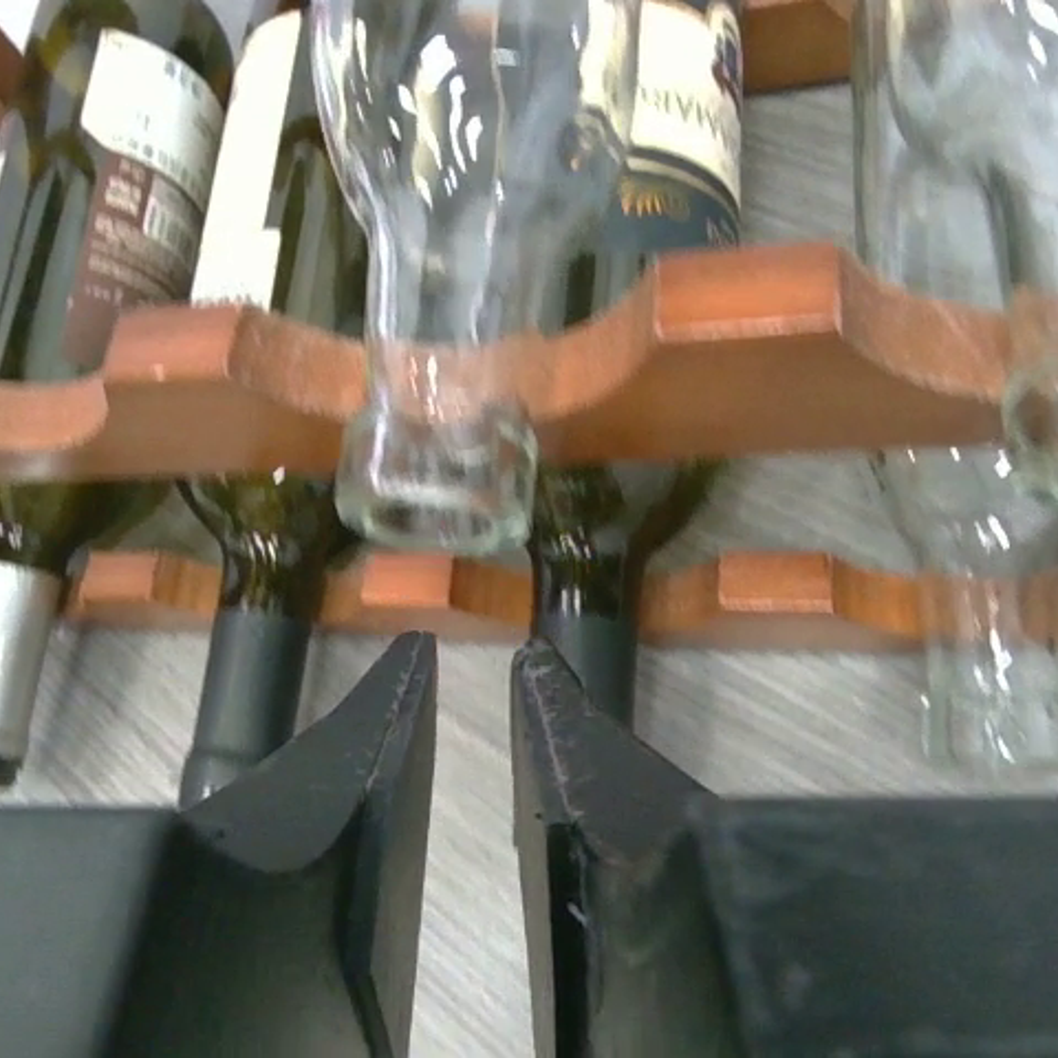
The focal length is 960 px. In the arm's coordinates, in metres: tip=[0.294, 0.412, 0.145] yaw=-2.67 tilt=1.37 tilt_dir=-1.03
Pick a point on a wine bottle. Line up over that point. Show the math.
Wine bottle: pixel (585, 629)
Where the gripper would land: (616, 821)
Error right in the picture: about 0.003 m
Error up in the picture: about 0.038 m
Picture right, in the arm's axes = (cos(yaw), sin(yaw)) = (cos(-2.67), sin(-2.67)) = (-0.891, -0.454)
Picture up, in the arm's axes = (-sin(yaw), cos(yaw)) = (0.454, -0.891)
Move = error right * picture right + error up * picture up = 0.003 * (-0.891, -0.454) + 0.038 * (0.454, -0.891) = (0.015, -0.035) m
Target = tip + move = (0.294, 0.412) + (0.015, -0.035) = (0.309, 0.377) m
Length of the move = sqrt(0.015^2 + (-0.035)^2) = 0.038 m
Lined up before the move (within 0.02 m)? 0.038 >= 0.02, so no
